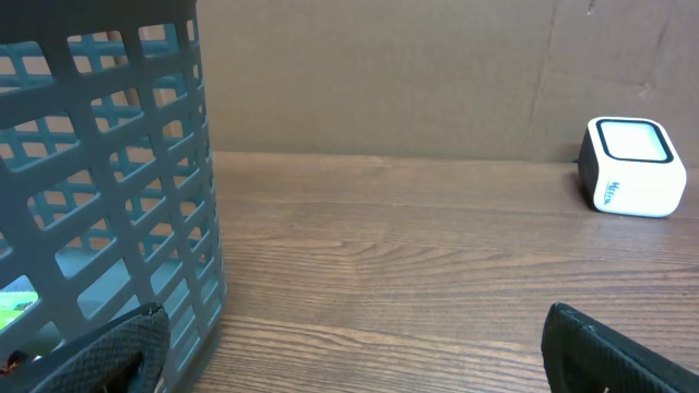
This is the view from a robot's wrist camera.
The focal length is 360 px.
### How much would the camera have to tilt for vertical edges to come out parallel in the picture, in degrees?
29°

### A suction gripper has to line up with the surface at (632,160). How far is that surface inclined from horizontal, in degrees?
18°

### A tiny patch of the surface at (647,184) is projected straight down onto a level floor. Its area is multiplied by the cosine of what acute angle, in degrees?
83°

